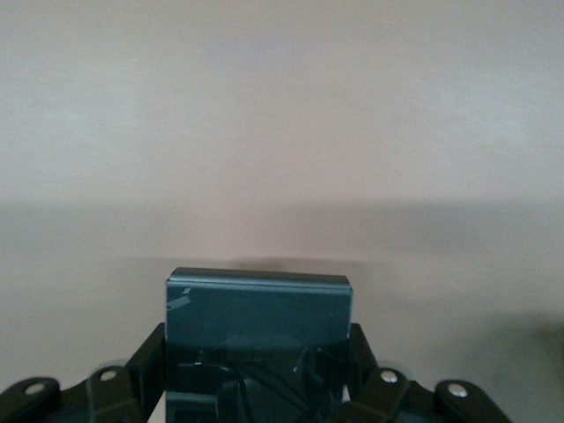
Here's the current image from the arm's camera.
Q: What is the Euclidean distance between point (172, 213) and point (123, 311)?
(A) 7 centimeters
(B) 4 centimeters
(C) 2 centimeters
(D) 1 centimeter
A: A
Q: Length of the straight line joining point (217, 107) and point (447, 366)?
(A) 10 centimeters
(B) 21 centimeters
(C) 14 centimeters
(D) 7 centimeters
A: B
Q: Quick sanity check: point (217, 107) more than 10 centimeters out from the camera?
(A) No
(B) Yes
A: B
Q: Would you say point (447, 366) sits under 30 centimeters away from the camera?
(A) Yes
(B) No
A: A
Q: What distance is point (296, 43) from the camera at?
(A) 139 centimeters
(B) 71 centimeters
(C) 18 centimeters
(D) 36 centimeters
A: C
